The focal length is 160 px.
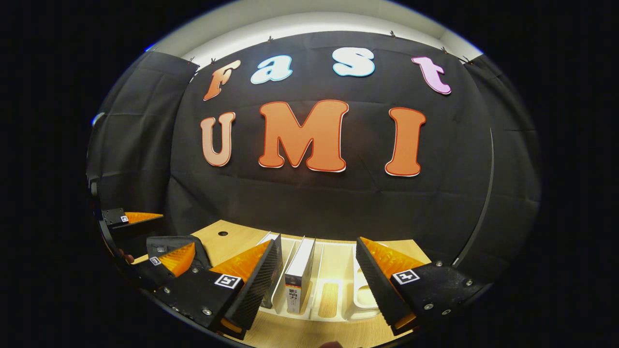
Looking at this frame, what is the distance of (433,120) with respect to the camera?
1.402 feet

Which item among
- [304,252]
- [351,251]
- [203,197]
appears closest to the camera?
[304,252]

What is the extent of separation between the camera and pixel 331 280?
0.41 metres

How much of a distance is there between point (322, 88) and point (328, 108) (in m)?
0.12

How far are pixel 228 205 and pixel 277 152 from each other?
1.604 feet

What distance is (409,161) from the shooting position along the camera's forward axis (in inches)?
19.43

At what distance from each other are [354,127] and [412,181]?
331mm

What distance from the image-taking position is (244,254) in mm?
108

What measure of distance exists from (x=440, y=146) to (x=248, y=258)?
0.70 metres

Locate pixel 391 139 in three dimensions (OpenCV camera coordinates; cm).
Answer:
(29.5, -16.0, 49.4)

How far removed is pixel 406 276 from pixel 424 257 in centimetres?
65.0

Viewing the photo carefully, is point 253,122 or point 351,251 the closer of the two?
point 351,251

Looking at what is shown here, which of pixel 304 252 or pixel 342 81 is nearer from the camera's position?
pixel 304 252

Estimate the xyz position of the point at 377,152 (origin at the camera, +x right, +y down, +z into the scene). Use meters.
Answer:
(0.246, -0.104, 0.520)

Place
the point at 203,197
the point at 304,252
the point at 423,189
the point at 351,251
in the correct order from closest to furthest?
the point at 304,252 → the point at 351,251 → the point at 423,189 → the point at 203,197

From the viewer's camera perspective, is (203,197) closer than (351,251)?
No

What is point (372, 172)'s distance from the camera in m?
0.55

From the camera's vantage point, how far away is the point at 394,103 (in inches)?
17.98

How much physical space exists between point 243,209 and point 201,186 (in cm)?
37.5

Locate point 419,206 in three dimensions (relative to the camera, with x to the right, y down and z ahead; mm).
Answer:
(463, 136, 533)

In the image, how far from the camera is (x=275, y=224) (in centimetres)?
73.8

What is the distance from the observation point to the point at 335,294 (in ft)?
1.10

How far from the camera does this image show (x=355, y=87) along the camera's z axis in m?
0.48
